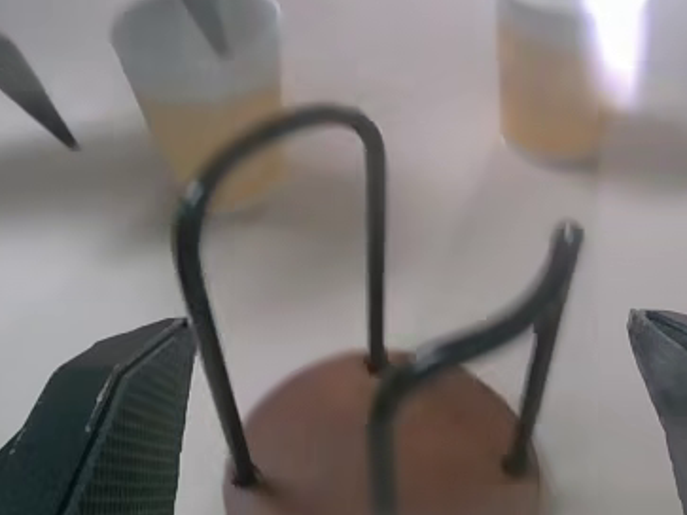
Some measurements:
farther of the point at (x=33, y=479) and the point at (x=245, y=74): The point at (x=245, y=74).
depth diff the point at (x=578, y=91) - the point at (x=229, y=154): 17.0 cm.
distance the point at (x=578, y=91) to the point at (x=33, y=479): 33.2 cm.
the point at (x=542, y=29) depth from viewpoint: 33.0 cm.
